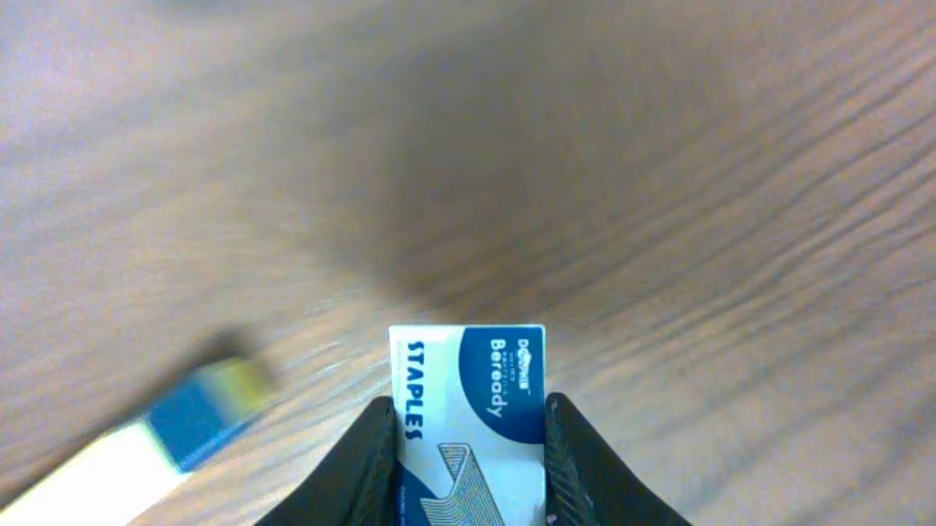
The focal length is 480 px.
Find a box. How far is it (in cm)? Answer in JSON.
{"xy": [470, 367], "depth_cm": 8.4}
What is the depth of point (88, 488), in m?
0.155
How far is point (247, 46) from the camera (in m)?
0.155
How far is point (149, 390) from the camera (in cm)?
15.4
